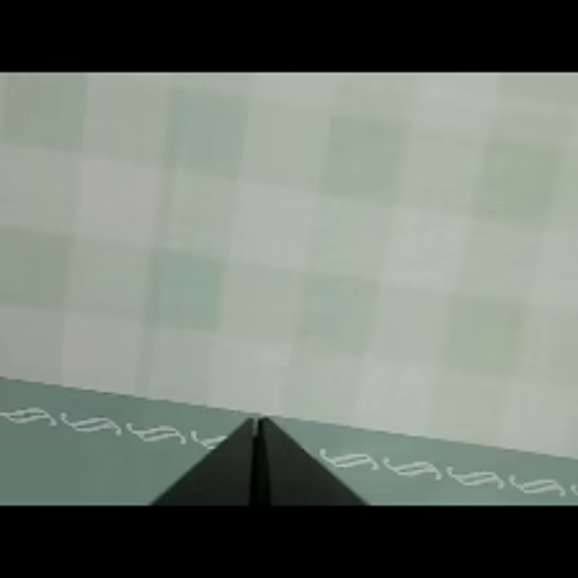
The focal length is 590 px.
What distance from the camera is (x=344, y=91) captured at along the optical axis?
0.302m

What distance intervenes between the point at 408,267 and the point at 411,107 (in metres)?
0.082

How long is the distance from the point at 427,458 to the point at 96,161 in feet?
0.800

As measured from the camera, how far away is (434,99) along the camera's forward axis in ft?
0.996

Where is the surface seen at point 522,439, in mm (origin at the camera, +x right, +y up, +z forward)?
(154, -67, 336)

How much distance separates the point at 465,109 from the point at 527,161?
0.140 ft

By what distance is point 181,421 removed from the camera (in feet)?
1.089

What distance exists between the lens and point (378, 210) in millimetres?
314

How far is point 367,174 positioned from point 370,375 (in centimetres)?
10.9

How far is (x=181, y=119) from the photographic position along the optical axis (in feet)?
0.996

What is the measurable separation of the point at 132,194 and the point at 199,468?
0.197 meters

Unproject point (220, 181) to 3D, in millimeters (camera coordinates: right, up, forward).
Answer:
(-16, 73, 310)

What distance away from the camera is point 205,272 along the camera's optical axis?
1.043 ft

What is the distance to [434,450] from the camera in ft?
1.105

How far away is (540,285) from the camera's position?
1.055 feet

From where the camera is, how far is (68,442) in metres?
0.333

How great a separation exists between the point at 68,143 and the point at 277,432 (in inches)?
8.04

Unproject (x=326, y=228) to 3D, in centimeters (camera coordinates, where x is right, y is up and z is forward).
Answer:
(4.0, 4.9, 31.5)
